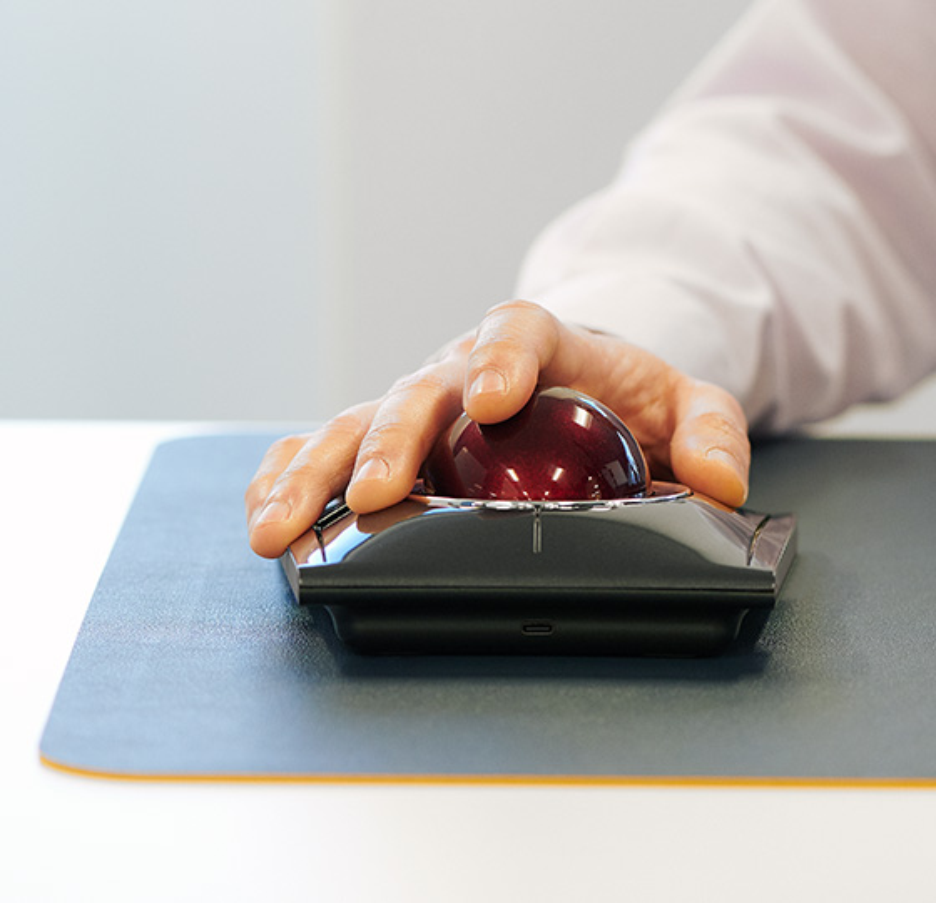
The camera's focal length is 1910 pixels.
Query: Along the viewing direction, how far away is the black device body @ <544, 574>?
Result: Around 0.455 metres.
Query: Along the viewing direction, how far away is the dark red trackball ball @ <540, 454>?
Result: Around 0.496 metres.
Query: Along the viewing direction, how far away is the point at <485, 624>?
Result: Around 0.459 metres.
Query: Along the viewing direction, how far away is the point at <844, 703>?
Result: Around 0.433 metres.
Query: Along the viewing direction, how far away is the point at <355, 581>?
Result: Around 0.456 metres.
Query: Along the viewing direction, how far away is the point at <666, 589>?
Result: Around 0.454 metres.
